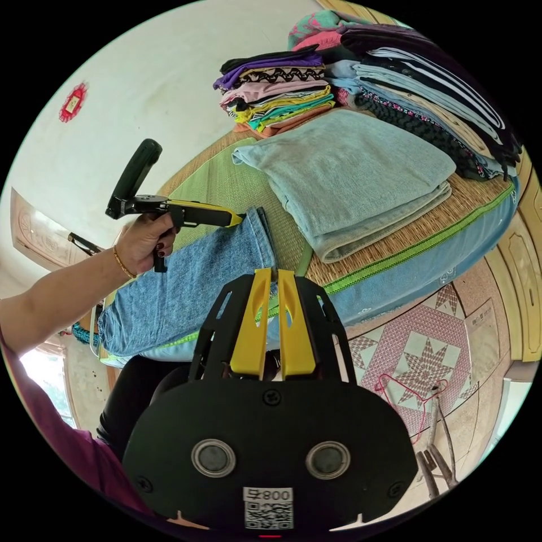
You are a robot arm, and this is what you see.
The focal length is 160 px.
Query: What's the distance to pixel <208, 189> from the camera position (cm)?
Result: 58.3cm.
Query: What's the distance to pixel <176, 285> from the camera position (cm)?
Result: 41.4cm.
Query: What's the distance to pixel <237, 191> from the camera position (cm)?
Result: 46.6cm.
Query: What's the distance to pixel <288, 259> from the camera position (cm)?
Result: 30.0cm.
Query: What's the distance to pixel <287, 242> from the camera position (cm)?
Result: 31.6cm.
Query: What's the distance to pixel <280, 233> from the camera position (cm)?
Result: 33.4cm.
